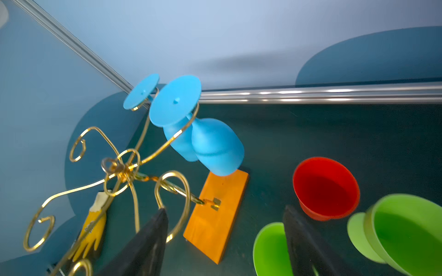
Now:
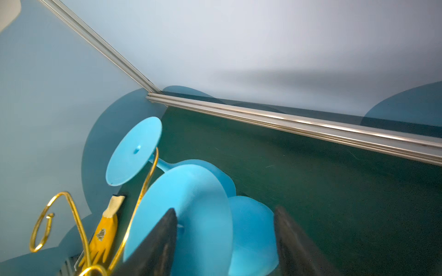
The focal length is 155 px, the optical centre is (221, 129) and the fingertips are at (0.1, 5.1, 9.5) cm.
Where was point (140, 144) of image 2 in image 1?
[144, 89]
